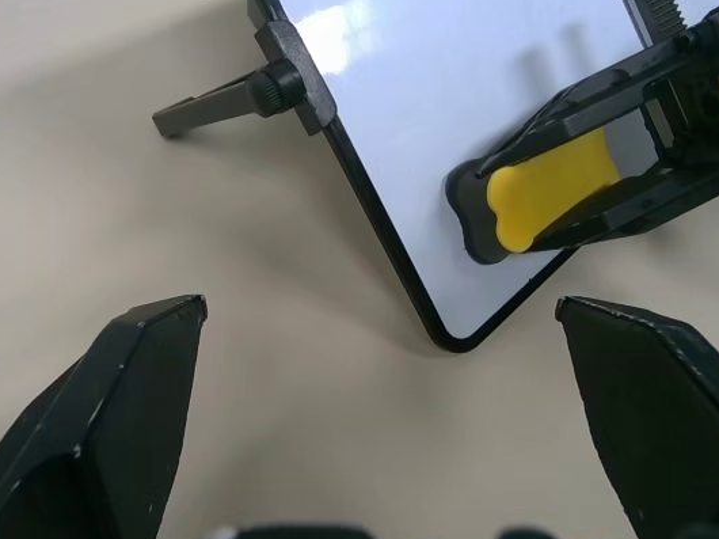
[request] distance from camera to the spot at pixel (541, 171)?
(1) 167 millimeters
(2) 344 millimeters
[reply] 1
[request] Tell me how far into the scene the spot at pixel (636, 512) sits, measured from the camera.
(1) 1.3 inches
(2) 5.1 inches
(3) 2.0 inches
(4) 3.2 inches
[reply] 4
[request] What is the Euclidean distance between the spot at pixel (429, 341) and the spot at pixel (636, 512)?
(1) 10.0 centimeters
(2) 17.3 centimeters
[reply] 1
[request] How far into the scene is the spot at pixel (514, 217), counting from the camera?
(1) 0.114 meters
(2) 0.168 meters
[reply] 2
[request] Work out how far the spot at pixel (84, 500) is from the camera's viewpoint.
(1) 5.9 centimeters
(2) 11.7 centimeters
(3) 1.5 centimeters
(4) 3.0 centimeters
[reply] 1
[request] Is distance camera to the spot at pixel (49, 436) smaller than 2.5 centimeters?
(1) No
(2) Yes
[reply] 1
